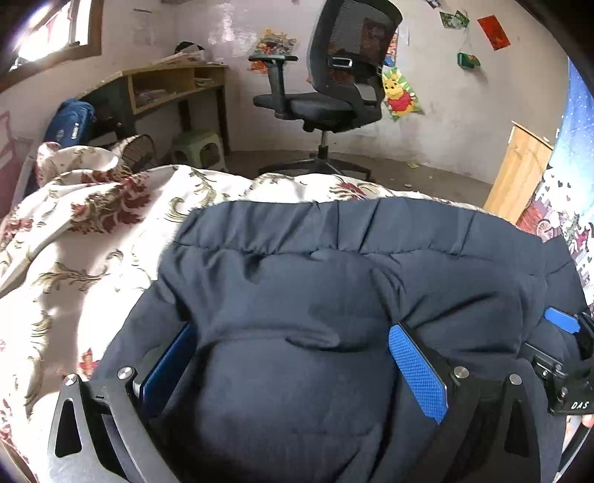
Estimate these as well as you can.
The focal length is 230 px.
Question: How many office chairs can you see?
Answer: Just one.

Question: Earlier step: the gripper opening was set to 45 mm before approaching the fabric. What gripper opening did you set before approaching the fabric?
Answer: 45 mm.

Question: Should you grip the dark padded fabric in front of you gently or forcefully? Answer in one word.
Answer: Gently.

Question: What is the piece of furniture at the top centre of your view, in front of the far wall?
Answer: It is a black office chair with a mesh back and armrests.

Question: is the green stool @ (198, 148) more distant from the lens than the spot at (476, 188)
Yes or no?
Answer: no

